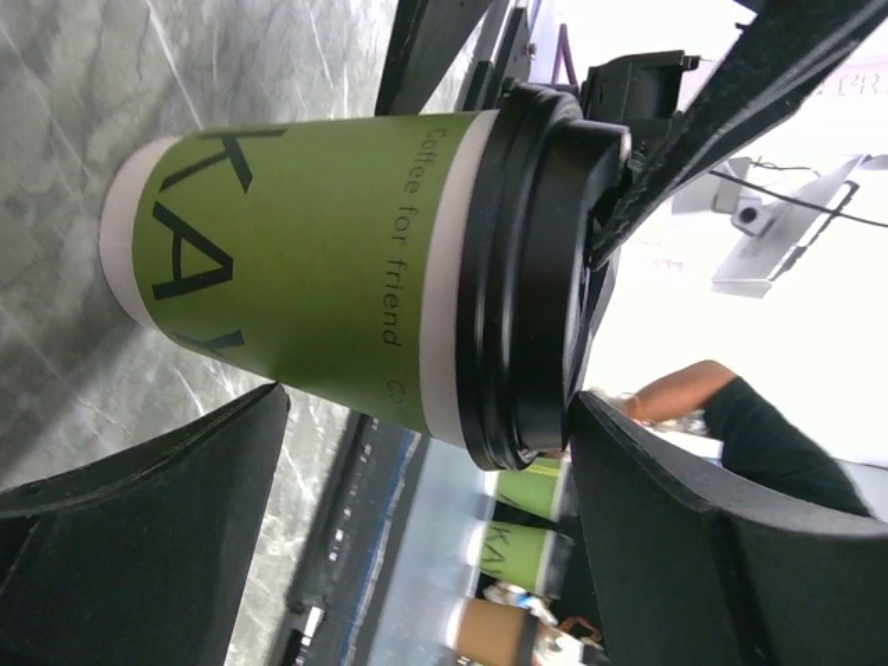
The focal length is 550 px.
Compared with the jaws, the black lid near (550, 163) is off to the right.
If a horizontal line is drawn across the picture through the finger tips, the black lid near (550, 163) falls above it.
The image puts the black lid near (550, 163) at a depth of 10 cm.
